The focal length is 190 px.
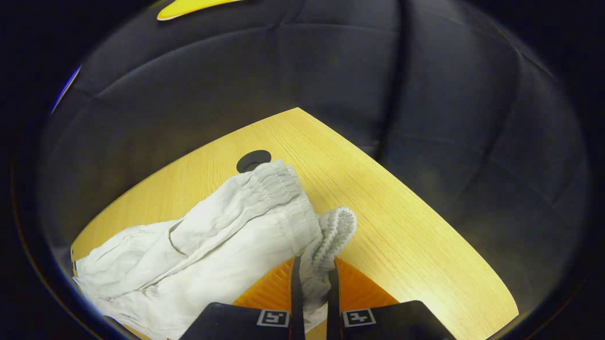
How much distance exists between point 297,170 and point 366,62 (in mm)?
356

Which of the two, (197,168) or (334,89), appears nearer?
(197,168)

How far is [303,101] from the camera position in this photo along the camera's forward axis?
381 mm

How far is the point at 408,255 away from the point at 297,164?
0.182 meters

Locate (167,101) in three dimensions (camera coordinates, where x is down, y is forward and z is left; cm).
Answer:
(-13.1, 22.2, 22.0)

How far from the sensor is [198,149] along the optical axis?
324mm

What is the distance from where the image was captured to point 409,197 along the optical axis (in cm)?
17.9

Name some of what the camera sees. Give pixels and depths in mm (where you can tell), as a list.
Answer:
- crumpled white cloth trousers (213, 247)
- light wooden desk (404, 224): 156 mm

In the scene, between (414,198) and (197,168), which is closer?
(414,198)

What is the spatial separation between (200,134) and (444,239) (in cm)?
41.5

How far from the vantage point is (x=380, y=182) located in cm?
20.2

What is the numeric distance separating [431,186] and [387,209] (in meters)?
0.413

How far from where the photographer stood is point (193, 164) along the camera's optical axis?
0.955 ft

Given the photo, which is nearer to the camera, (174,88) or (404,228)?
(404,228)

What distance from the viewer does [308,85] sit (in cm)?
35.1

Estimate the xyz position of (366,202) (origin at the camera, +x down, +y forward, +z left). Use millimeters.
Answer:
(39, 186, -69)

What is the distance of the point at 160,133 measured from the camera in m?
0.255

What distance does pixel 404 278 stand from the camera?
117mm
